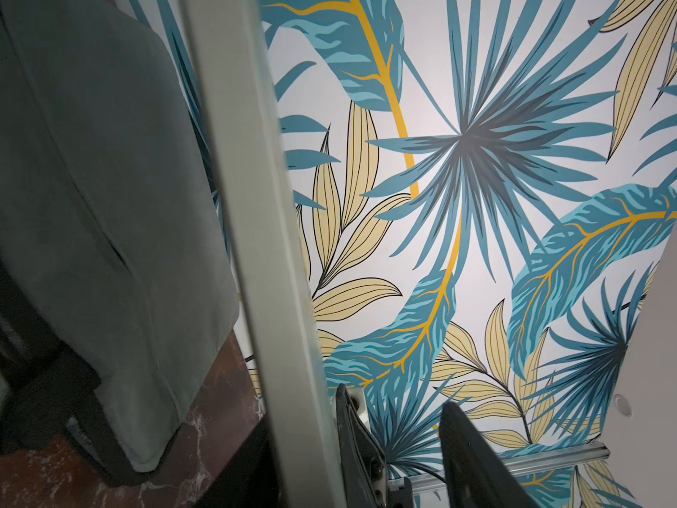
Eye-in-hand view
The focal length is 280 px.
> which one is more distant the spot at (499, 334) or the spot at (132, 102)
spot at (499, 334)
> Is the spot at (318, 154) in excess of 80 cm from the lens? Return a boolean.
false
> Straight-line distance, the spot at (499, 334) to the spot at (110, 145)? I need it in centimetres.
75.6
